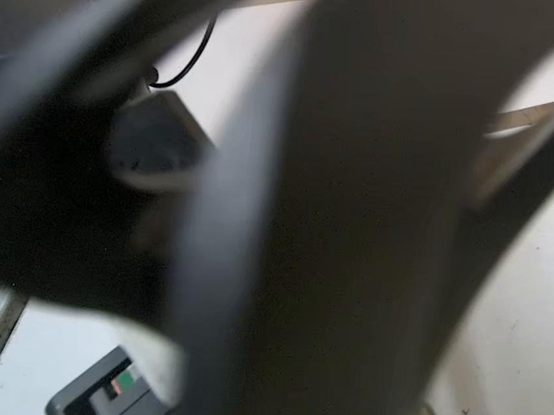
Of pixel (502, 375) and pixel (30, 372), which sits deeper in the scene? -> pixel (30, 372)
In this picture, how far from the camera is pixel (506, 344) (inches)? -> 8.9 inches
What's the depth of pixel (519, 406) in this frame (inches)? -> 8.1 inches
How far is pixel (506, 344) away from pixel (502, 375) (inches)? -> 0.7 inches
